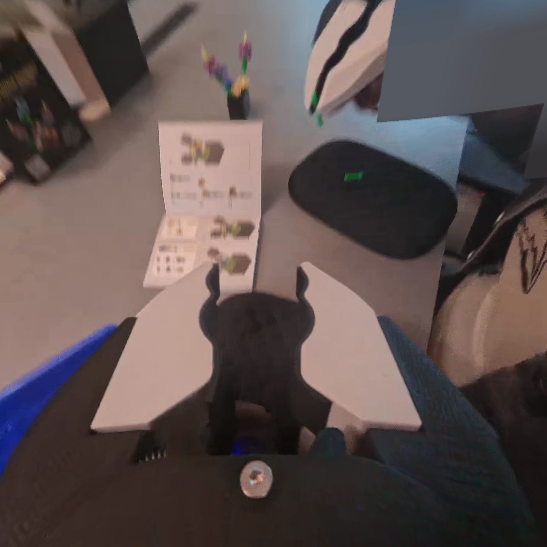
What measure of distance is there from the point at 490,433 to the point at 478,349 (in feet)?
0.684

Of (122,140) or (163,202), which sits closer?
(163,202)

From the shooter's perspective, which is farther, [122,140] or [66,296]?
[122,140]

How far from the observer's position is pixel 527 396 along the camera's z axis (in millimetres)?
167

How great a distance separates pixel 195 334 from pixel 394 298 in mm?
244

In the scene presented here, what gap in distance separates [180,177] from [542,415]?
1.186 feet

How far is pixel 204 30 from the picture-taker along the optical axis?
587 mm

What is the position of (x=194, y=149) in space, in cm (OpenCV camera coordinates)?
(-9.1, -14.0, 32.3)

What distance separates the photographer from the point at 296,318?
25.4 centimetres

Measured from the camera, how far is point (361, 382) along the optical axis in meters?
0.071

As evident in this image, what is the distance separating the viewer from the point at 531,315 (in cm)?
19.0

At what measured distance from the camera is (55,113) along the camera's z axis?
369mm

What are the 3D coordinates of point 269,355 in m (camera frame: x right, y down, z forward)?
(-0.004, 0.072, 0.238)

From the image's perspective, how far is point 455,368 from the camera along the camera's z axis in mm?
241

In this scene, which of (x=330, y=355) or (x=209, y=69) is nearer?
(x=330, y=355)

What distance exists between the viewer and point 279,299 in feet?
0.869

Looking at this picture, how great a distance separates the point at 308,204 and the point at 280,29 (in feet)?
1.525
